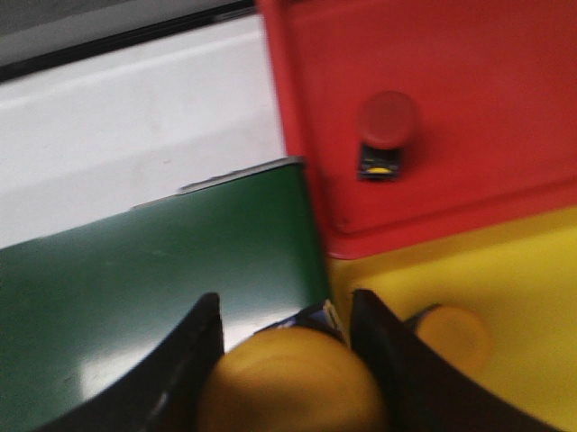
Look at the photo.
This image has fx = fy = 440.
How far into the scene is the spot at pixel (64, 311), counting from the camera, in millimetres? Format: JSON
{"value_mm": 269}
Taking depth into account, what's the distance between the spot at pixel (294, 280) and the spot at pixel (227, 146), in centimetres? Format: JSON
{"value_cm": 14.9}
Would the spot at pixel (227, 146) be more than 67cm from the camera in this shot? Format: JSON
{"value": false}
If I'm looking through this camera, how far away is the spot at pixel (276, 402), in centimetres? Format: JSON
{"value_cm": 8.0}
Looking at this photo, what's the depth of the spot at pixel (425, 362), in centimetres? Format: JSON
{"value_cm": 7.9}
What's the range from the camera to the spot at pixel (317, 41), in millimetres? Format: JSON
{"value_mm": 378}
